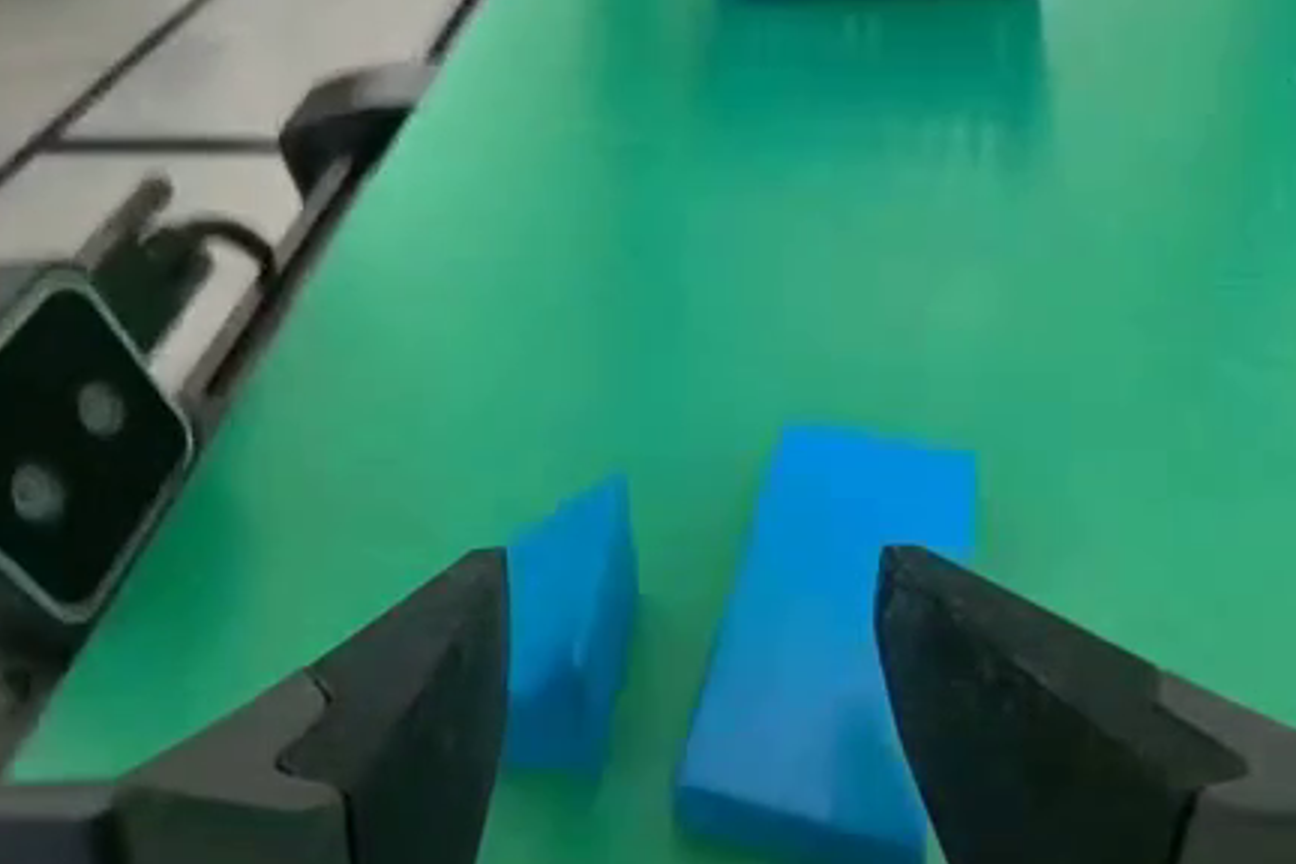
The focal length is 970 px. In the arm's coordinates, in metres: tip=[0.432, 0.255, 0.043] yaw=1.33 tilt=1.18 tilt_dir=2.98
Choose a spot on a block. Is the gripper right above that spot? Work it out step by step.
Block: pixel (793, 775)
Spot straight below the gripper: (707, 677)
Offset right in the image ≈ 0.009 m
Offset up in the image ≈ -0.013 m
Image right, in the arm's axes = (cos(yaw), sin(yaw)) = (cos(1.33), sin(1.33)) = (0.238, 0.971)
Image up, in the arm's axes = (-sin(yaw), cos(yaw)) = (-0.971, 0.238)
Move = offset right · image right + offset up · image up = 0.009 · (0.238, 0.971) + (-0.013) · (-0.971, 0.238) = (0.015, 0.006) m
New position = tip + move = (0.432, 0.255) + (0.015, 0.006) = (0.447, 0.261) m
Distance to move = √(0.015² + 0.006²) = 0.016 m
Lined up (within 0.02 m)? 0.016 < 0.02, so yes
